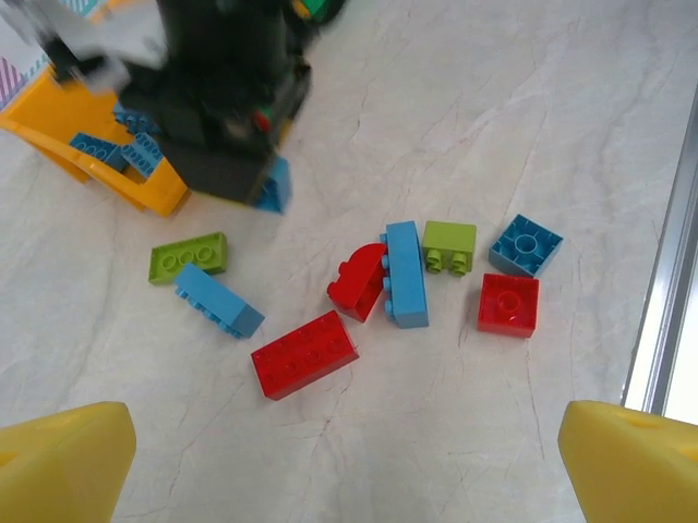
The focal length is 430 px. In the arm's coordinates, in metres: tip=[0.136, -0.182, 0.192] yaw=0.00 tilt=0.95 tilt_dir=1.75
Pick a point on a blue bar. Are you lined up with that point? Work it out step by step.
Blue bar: at (405, 274)
Spot straight below the gripper: (421, 460)
Gap right in the picture ≈ 0.003 m
Gap up in the picture ≈ 0.105 m
Picture right, in the arm's axes = (cos(yaw), sin(yaw)) = (cos(0.00), sin(0.00)) = (1.000, 0.000)
Picture up, in the arm's axes = (-sin(yaw), cos(yaw)) = (0.000, 1.000)
Move = gap right × picture right + gap up × picture up = 0.003 × (1.000, 0.000) + 0.105 × (0.000, 1.000) = (0.003, 0.105) m
New position = tip + move = (0.136, -0.182) + (0.003, 0.105) = (0.139, -0.077) m
Distance to move = √(0.003² + 0.105²) = 0.105 m
Lined up (within 0.02 m)? 0.105 ≥ 0.02, so no
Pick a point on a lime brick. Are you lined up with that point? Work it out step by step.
Lime brick: at (189, 257)
Spot straight below the gripper: (421, 460)
Gap right in the picture ≈ -0.170 m
Gap up in the picture ≈ 0.152 m
Picture right, in the arm's axes = (cos(yaw), sin(yaw)) = (cos(0.00), sin(0.00)) = (1.000, 0.000)
Picture up, in the arm's axes = (-sin(yaw), cos(yaw)) = (0.000, 1.000)
Move = gap right × picture right + gap up × picture up = -0.170 × (1.000, 0.000) + 0.152 × (0.000, 1.000) = (-0.170, 0.152) m
New position = tip + move = (0.136, -0.182) + (-0.170, 0.152) = (-0.034, -0.030) m
Distance to move = √((-0.170)² + 0.152²) = 0.228 m
Lined up (within 0.02 m)? 0.228 ≥ 0.02, so no
